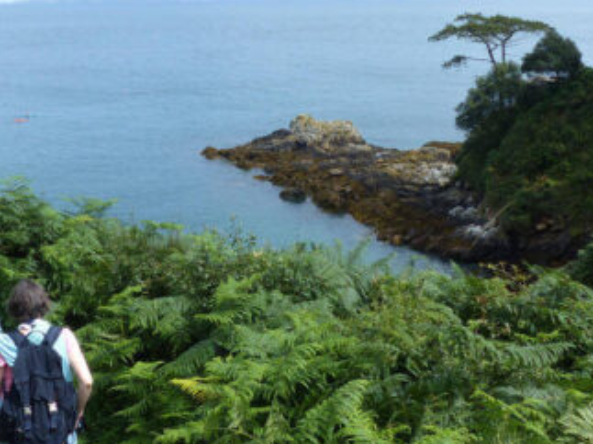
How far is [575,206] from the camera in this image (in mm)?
33328

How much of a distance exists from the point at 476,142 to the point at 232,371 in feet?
130

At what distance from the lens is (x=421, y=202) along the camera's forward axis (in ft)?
139

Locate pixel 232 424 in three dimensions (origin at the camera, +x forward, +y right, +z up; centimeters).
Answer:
(463, -41, -128)

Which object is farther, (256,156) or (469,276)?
(256,156)

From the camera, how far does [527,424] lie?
3.79m

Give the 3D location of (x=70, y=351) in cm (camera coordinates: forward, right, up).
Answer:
(478, -149, -85)

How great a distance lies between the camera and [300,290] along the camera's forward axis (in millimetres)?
7115

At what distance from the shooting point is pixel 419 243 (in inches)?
1486

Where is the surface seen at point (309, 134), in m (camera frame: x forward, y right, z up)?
(55.58, 0.99, 6.79)

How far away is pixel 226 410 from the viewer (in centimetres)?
504

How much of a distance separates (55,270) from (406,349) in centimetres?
541

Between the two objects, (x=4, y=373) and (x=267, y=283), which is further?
(x=267, y=283)

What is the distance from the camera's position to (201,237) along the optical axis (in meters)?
8.34

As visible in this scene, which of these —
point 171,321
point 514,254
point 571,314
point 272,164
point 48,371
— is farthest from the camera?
point 272,164

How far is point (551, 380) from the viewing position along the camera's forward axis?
190 inches

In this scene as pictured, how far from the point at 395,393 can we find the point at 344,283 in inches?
91.9

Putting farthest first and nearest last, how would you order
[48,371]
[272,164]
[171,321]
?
[272,164] > [171,321] > [48,371]

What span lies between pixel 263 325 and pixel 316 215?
36727 millimetres

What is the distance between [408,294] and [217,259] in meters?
2.13

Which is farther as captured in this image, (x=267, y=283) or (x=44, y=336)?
(x=267, y=283)

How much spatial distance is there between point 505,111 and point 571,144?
20.8 feet

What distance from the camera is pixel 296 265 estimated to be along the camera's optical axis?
733cm
